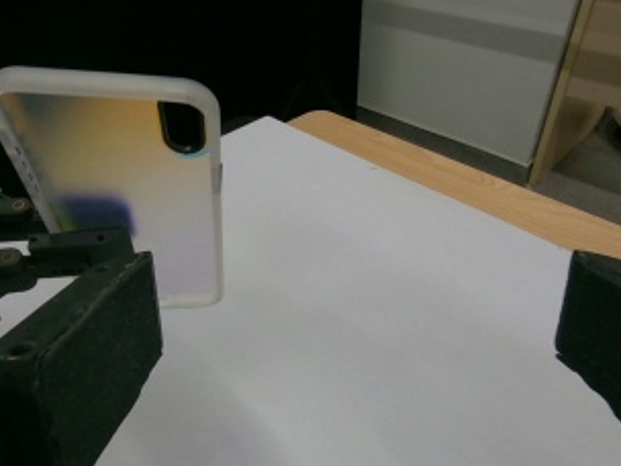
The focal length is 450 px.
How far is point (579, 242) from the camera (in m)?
0.424
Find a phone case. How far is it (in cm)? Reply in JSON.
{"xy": [109, 133], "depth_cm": 16.3}
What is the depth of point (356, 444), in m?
0.269
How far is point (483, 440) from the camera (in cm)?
26.7
